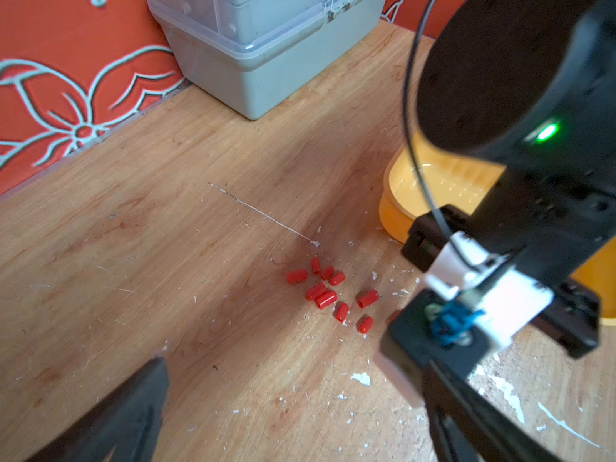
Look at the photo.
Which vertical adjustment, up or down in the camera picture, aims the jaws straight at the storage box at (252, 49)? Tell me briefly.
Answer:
Up from the camera's view.
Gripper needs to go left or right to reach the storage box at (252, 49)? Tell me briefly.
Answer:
Left, as far as I can tell.
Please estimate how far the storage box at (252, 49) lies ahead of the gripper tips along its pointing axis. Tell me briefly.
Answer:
The storage box at (252, 49) is 12.6 in ahead.
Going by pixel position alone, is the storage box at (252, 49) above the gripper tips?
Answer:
Yes.
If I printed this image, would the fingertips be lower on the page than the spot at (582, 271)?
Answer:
Yes.
